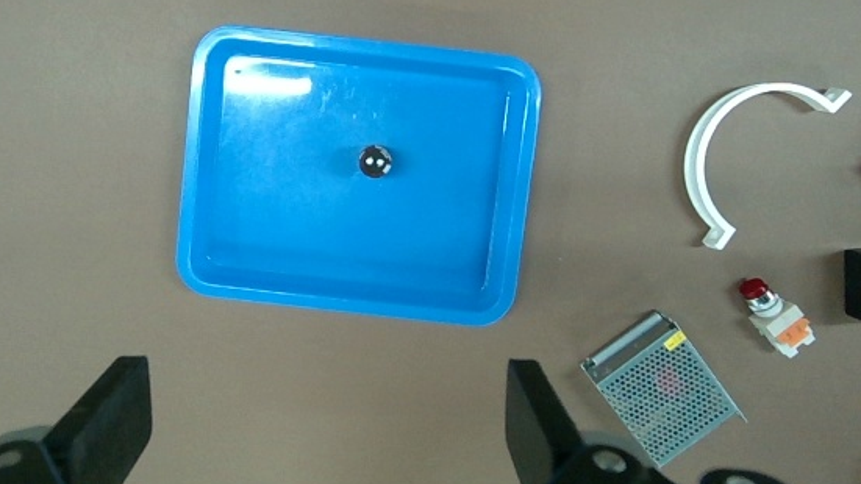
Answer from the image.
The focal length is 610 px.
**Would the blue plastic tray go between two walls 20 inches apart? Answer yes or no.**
Yes

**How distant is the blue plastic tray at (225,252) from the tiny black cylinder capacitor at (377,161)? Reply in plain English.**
Straight-line distance, the tiny black cylinder capacitor to the blue plastic tray: 7.4 inches.

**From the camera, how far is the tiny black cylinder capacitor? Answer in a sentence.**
The camera is separated from the tiny black cylinder capacitor by 21.9 inches.

